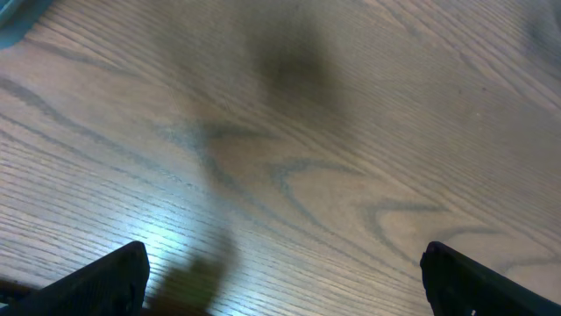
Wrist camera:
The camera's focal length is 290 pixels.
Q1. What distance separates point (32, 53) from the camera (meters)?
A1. Depth: 0.243m.

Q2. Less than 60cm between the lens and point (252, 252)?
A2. yep

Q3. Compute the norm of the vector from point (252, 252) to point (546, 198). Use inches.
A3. ~15.2in

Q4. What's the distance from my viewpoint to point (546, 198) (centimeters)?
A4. About 36.7cm.

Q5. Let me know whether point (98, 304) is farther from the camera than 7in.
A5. nope

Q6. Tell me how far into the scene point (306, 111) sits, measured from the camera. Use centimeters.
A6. Roughly 29.8cm.

